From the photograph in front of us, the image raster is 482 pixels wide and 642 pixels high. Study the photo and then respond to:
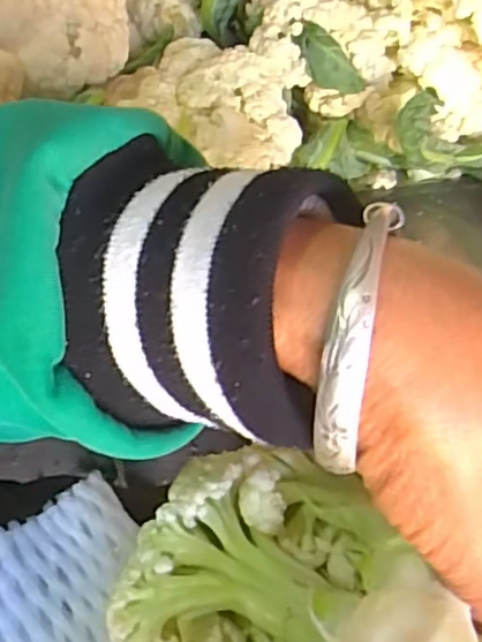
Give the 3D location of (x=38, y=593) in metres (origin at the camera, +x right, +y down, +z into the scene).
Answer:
(-0.072, 0.097, 0.265)

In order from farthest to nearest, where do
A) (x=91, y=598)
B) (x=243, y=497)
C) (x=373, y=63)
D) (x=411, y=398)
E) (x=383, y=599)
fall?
(x=373, y=63), (x=91, y=598), (x=243, y=497), (x=383, y=599), (x=411, y=398)

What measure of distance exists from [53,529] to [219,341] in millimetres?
158

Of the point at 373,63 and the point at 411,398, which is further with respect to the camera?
the point at 373,63

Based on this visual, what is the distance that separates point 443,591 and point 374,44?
0.30 metres

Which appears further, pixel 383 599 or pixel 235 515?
pixel 235 515

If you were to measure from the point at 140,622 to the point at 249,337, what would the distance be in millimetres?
117

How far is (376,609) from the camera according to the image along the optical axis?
18.7 centimetres

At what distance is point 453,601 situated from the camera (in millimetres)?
185

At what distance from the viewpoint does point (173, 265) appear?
0.15 metres

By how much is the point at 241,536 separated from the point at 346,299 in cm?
12.4

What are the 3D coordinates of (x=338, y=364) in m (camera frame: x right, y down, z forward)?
(0.020, 0.008, 0.142)

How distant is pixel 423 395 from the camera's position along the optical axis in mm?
140

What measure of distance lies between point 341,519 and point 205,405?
0.286 feet

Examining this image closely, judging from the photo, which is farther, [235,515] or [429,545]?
[235,515]

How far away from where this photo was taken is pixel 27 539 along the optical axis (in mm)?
271

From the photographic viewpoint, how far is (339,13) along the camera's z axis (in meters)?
0.38

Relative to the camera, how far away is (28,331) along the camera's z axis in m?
0.16

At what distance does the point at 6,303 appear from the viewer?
161 millimetres

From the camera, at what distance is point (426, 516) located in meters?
0.15

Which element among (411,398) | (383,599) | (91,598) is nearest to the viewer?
(411,398)

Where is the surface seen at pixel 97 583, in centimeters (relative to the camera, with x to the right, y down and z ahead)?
(-5.2, 9.4, 26.5)

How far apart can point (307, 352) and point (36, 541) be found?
0.551 ft
